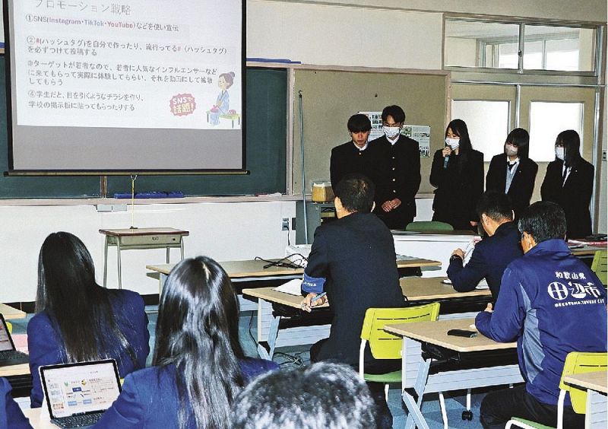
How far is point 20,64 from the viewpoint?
646 centimetres

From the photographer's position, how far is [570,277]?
3121 mm

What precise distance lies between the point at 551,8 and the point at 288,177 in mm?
3428

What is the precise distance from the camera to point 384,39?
7.93 meters

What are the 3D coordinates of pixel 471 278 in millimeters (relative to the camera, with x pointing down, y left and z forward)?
(318, -829, 4047)

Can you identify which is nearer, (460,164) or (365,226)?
(365,226)

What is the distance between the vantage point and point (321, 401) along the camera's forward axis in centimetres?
92

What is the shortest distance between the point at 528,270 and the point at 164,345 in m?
1.66

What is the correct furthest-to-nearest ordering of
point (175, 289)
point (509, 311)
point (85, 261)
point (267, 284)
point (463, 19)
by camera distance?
point (463, 19)
point (267, 284)
point (509, 311)
point (85, 261)
point (175, 289)

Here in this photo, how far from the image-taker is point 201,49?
7098mm

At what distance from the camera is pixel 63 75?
664 centimetres

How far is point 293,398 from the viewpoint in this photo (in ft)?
2.99

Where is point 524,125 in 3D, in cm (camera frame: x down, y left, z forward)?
(-94, -235, 873)

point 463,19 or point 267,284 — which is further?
point 463,19

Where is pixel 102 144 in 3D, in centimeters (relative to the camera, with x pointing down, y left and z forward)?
(-59, 168, 683)

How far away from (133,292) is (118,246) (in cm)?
382

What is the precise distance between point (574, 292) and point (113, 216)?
4.78m

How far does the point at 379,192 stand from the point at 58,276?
4.74m

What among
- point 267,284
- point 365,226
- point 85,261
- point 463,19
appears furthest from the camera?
point 463,19

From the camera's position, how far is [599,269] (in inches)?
208

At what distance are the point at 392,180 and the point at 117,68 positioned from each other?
2.51m

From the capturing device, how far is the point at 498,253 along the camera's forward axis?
393 cm

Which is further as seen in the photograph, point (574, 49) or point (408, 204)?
point (574, 49)
